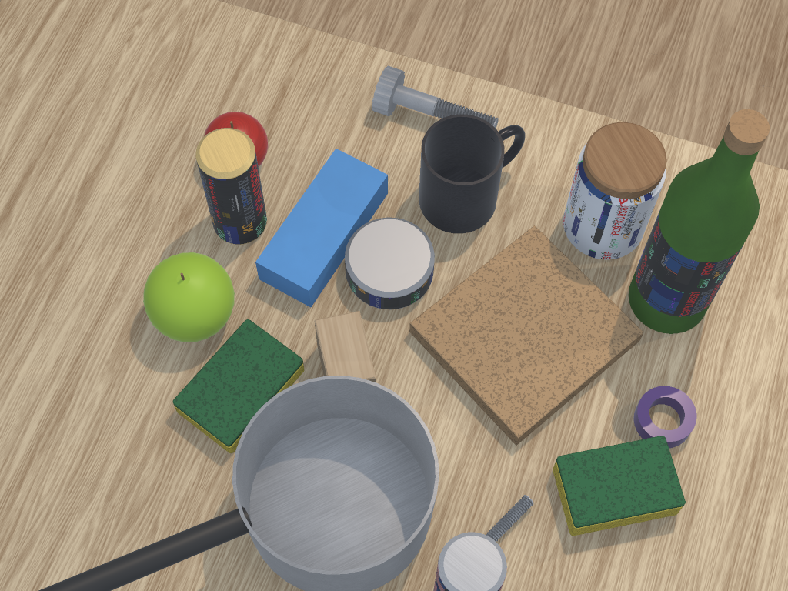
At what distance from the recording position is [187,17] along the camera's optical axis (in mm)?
1361

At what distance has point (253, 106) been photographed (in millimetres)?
1314

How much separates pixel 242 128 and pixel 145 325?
0.212 m

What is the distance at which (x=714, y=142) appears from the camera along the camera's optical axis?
203.1cm

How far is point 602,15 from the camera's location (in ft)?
7.006

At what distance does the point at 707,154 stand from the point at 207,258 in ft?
1.693

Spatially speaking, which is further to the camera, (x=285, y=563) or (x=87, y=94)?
(x=87, y=94)

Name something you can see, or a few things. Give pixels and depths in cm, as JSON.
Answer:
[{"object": "box", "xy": [525, 334], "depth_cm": 118.2}, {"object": "sponge", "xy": [618, 485], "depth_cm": 110.9}]

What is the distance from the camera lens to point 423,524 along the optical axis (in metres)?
1.031

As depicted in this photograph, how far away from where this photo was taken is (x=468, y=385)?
116.3 cm

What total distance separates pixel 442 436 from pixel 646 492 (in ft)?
0.617

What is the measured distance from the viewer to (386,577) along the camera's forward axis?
1082mm

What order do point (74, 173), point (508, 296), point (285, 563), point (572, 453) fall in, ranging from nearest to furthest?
1. point (285, 563)
2. point (572, 453)
3. point (508, 296)
4. point (74, 173)

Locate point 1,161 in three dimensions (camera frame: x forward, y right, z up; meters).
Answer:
(1.283, -0.394, 0.134)

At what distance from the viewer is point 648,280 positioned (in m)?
1.151

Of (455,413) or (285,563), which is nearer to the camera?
(285,563)

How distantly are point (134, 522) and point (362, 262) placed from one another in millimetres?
314

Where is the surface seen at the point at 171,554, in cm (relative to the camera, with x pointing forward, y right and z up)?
(100.9, -17.6, -20.5)
